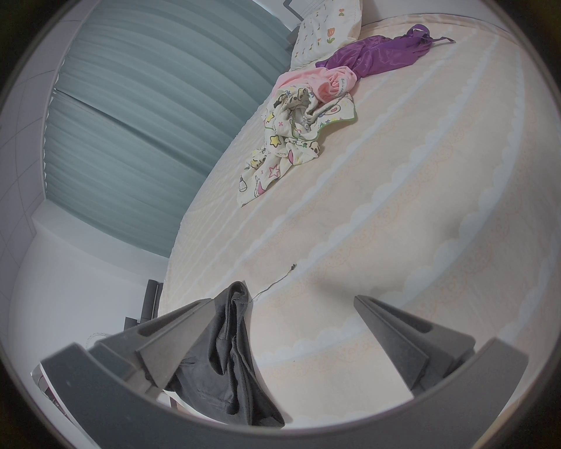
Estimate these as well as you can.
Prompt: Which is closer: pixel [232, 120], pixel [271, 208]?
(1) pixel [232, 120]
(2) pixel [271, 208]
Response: 2

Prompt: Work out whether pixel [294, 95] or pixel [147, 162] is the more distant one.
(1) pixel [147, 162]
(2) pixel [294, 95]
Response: 1

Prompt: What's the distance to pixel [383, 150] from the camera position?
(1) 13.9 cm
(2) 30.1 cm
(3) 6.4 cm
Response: 1

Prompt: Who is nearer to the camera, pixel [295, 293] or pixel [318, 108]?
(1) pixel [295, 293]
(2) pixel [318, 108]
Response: 1

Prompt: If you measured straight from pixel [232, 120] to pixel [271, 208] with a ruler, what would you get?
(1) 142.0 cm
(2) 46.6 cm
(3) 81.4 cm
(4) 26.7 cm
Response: 1

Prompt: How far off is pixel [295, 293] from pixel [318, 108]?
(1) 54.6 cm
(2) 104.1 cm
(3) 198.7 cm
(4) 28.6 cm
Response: 4

